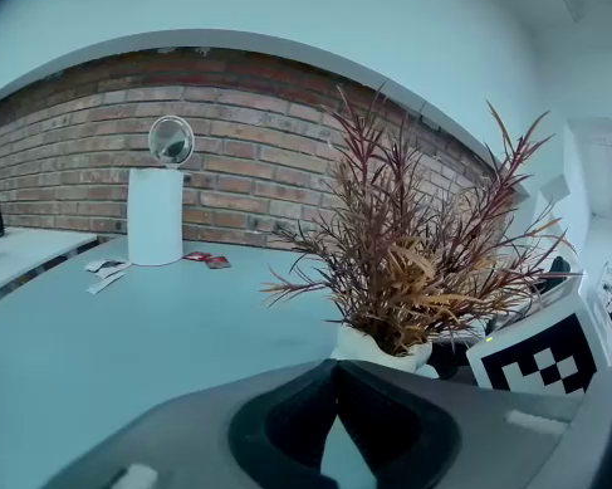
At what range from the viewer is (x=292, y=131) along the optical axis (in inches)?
24.10

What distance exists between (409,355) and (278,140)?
681mm

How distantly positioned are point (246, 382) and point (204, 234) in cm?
65.8

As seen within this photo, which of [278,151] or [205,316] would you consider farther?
[278,151]

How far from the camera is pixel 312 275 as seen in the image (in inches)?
19.31

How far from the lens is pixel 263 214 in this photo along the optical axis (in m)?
0.66

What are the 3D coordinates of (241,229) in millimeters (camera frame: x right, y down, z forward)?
(-222, -54, 655)

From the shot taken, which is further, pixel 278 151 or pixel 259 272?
pixel 278 151

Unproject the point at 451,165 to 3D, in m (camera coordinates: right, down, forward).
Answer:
(0.692, -0.414, 0.747)

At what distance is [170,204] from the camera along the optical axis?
1.310 ft

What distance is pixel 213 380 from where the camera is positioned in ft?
0.54

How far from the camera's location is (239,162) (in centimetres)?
60.7

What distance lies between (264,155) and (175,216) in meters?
0.34

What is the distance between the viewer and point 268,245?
685 millimetres

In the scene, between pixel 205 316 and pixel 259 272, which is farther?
pixel 259 272

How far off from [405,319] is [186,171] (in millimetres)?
721

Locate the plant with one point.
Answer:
(412,259)

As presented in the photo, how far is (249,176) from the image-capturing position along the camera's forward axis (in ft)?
2.04
